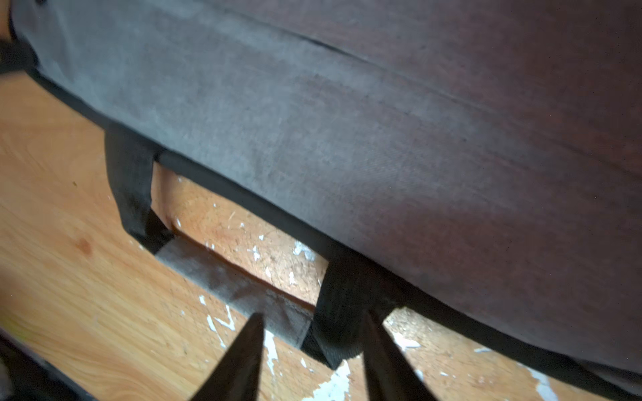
From the hand's current position, the handle near (222, 277) is to the left.
Ignoring sideways offset, the handle near (222, 277) is ahead of the fingertips along the tool axis by 4.2 centimetres.
